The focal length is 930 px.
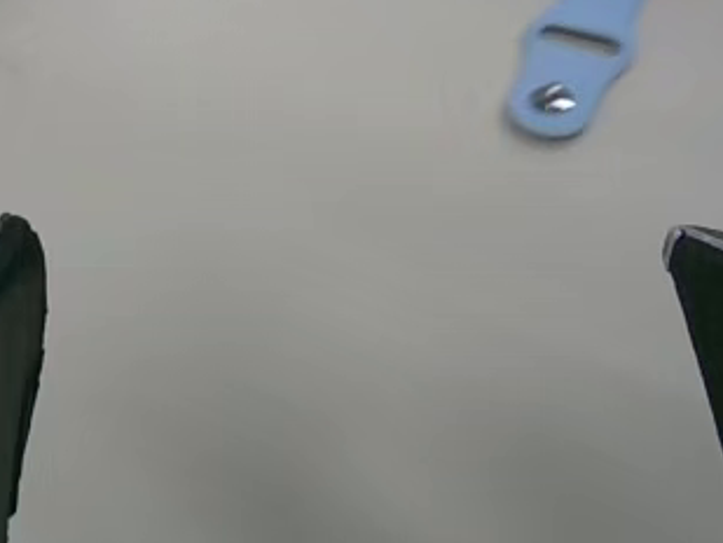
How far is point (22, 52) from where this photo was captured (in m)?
0.263

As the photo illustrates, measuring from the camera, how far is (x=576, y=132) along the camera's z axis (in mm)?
221

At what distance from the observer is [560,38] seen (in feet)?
0.803

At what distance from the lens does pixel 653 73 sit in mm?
231

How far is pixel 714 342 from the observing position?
9.5 centimetres
